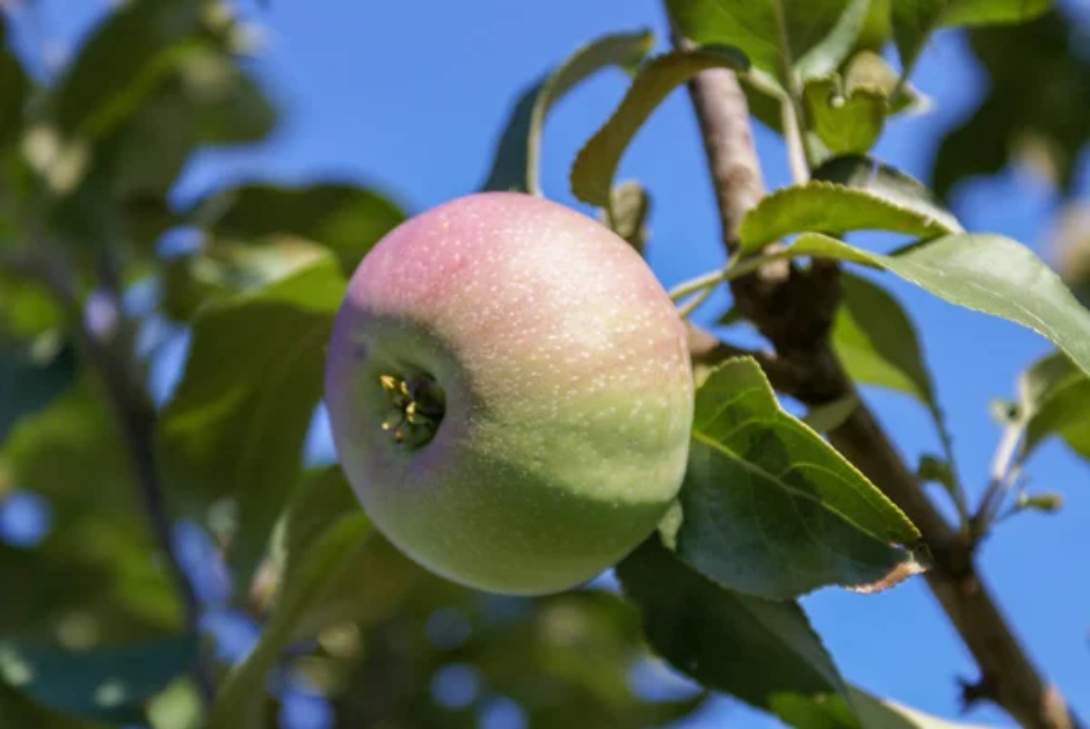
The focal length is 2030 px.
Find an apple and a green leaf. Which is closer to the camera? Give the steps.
Apple: pixel (511, 393), depth ≈ 32.9 cm
Green leaf: pixel (249, 404), depth ≈ 48.9 cm
Compare the depths: 32.9 < 48.9
Closer: apple
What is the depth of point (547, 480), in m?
0.329
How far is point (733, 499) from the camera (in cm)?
35.1
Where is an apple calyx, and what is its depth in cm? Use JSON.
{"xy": [413, 409], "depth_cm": 34.5}
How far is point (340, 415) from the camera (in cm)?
35.9
